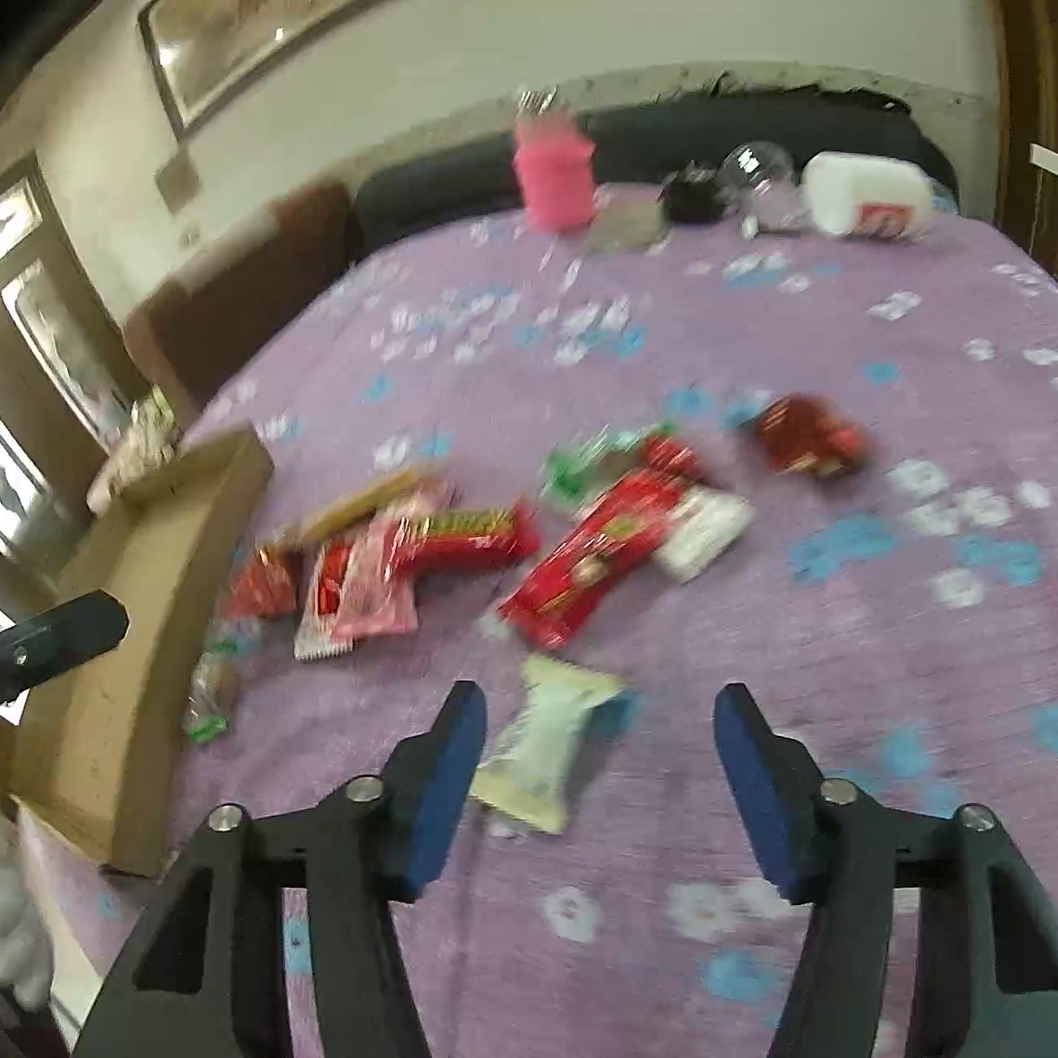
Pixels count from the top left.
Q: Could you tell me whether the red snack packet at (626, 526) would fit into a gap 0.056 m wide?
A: Yes
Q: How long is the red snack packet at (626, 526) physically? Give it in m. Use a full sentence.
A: Along its longest axis, the red snack packet at (626, 526) measures 0.089 m.
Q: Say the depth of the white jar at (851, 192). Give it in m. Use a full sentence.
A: From the lens, the white jar at (851, 192) is about 0.305 m away.
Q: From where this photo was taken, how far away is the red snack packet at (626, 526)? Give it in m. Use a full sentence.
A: Relative to the camera, the red snack packet at (626, 526) sits at a depth of 0.192 m.
